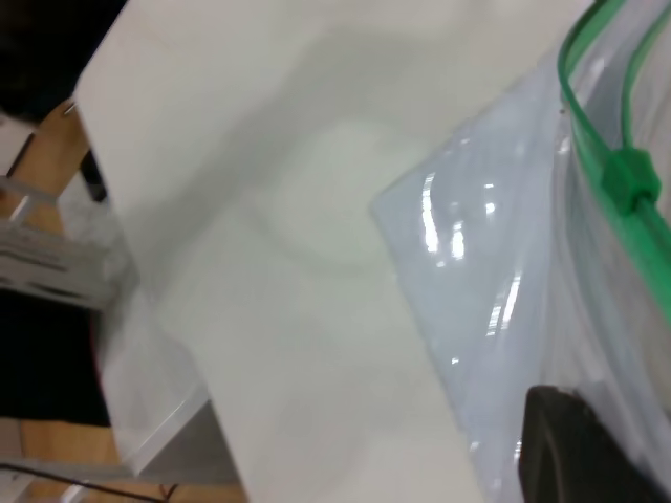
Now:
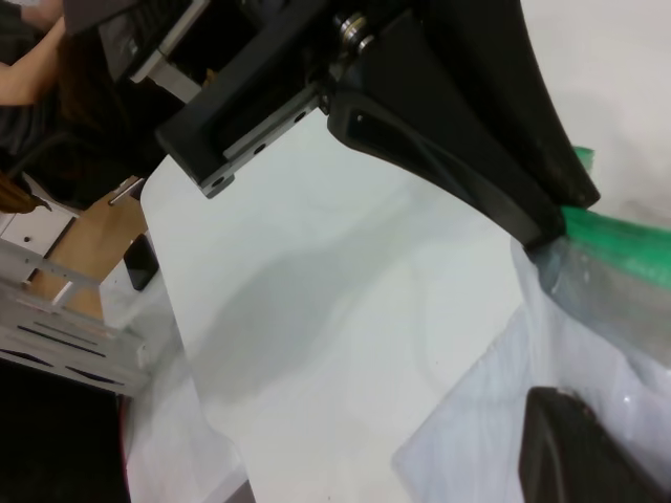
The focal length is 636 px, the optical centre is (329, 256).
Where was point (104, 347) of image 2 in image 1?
[66, 261]
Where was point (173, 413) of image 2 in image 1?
[143, 323]
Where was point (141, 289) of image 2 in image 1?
[100, 200]
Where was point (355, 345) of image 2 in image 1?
[306, 232]
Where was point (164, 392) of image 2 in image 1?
[132, 303]
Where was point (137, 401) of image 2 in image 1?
[107, 314]
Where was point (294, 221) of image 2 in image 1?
[236, 103]
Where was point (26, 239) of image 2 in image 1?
out of view
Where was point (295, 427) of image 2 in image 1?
[247, 323]
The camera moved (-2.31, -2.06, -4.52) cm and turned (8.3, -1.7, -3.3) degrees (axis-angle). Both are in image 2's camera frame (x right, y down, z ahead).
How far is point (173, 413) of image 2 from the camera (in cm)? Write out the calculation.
Match in image 1: (143, 323)
Lens distortion: small
Corrected for the turn = (143, 323) rotated by (-8.3, 1.7, 3.3) degrees = (153, 407)
Disparity in x = 153 - 173 = -20 px
Pixels from centre = 153 - 329 = -176 px
Depth = (focal length * move right - pixels from centre * move ahead) / disparity = (636 * (-2.31) - (-176) * (-4.52)) / (-20) = (-1469.16 - 795.52) / (-20) = -2264.68 / (-20) = 113.2 cm
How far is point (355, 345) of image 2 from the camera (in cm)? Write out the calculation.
Match in image 1: (306, 232)
Lens distortion: small
Corrected for the turn = (306, 232) rotated by (-8.3, 1.7, 3.3) degrees = (324, 324)
Disparity in x = 324 - 355 = -31 px
Pixels from centre = 324 - 329 = -5 px
Depth = (focal length * move right - pixels from centre * move ahead) / disparity = (636 * (-2.31) - (-5) * (-4.52)) / (-31) = (-1469.16 - 22.6) / (-31) = -1491.76 / (-31) = 48.1 cm
